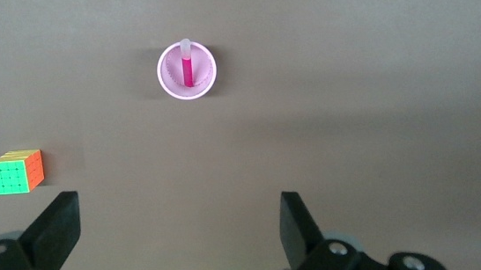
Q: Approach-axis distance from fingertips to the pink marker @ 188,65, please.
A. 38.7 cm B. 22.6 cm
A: A
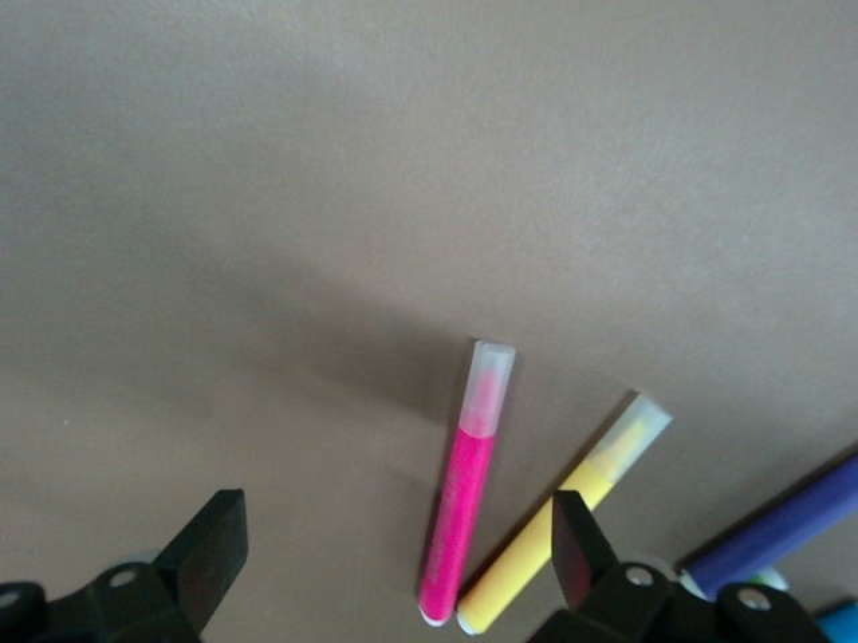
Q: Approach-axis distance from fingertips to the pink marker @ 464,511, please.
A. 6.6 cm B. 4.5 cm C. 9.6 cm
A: B
